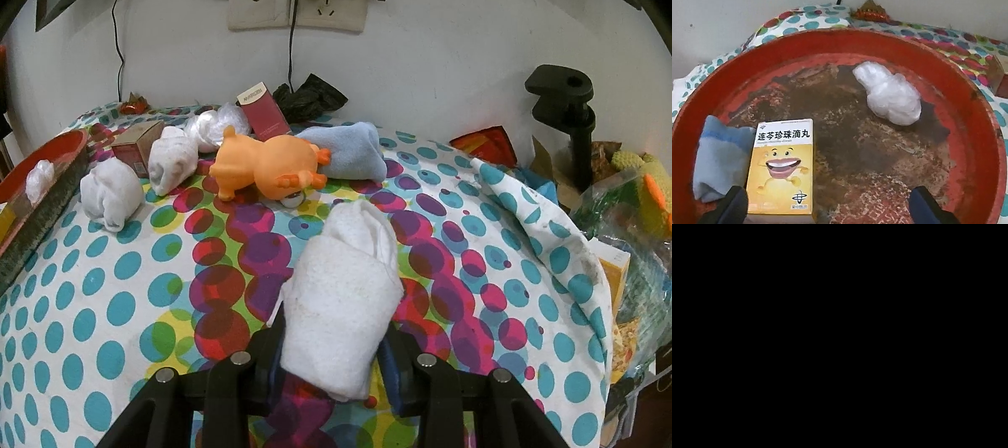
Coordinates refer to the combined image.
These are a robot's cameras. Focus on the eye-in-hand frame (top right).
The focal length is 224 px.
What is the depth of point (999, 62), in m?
0.222
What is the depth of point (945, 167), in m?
0.185
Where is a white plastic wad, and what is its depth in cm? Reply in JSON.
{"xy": [889, 96], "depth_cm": 20.0}
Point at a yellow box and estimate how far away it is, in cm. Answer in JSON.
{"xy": [782, 168], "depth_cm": 16.7}
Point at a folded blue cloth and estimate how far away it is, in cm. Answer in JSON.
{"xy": [719, 159], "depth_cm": 16.6}
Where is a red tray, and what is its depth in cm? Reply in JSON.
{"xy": [992, 135], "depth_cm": 16.1}
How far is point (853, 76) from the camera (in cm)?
27.6
